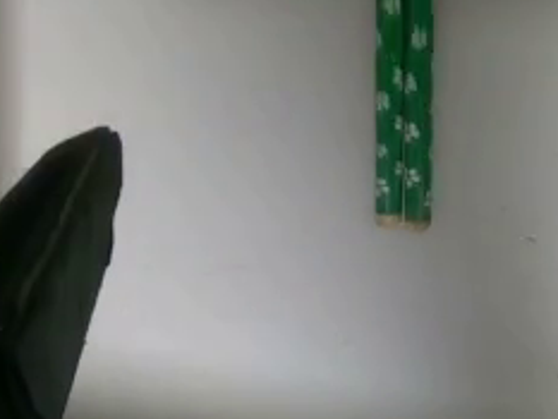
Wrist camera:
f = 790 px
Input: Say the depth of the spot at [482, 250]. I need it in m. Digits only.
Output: 0.209
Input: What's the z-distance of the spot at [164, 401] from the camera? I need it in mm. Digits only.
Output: 247
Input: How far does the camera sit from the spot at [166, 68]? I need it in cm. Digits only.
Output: 20.7
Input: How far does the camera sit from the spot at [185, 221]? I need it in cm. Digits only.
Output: 22.3
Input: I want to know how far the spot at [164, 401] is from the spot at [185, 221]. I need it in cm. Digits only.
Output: 6.1
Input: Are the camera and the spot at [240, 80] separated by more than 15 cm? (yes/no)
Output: yes
